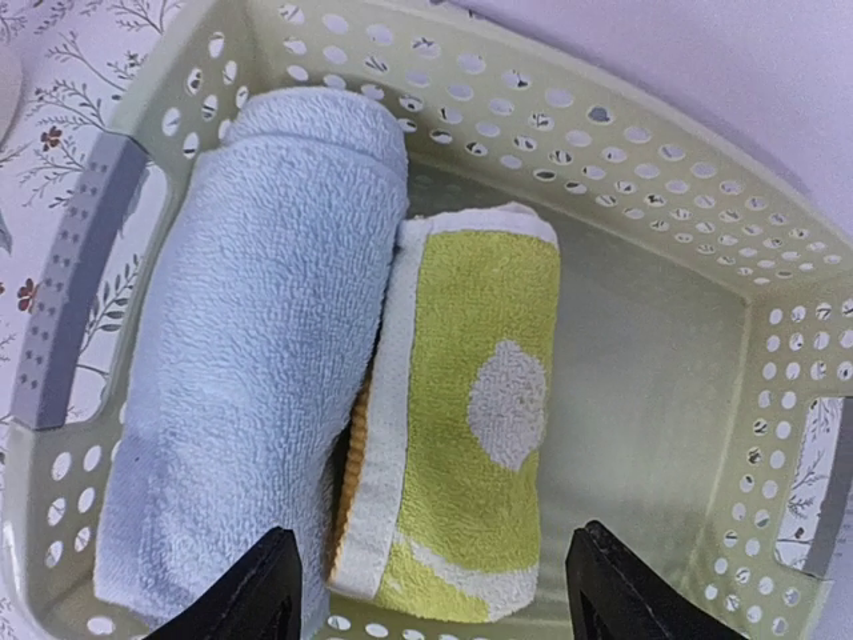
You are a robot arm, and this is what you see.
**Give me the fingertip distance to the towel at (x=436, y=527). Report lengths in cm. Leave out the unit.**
2.9

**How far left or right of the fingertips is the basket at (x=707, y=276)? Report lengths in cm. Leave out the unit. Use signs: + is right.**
14.7

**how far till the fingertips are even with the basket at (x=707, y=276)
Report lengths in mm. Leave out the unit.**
136

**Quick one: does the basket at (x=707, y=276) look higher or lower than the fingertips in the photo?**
higher

